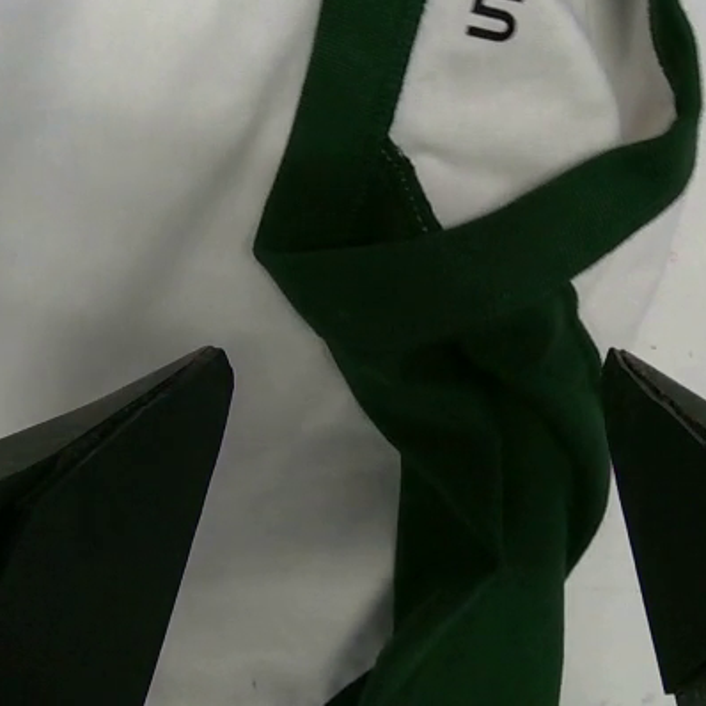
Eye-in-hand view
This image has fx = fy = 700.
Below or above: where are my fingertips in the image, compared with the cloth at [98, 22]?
below
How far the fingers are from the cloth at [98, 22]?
4.1 in
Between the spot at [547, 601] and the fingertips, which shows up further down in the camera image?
the spot at [547, 601]
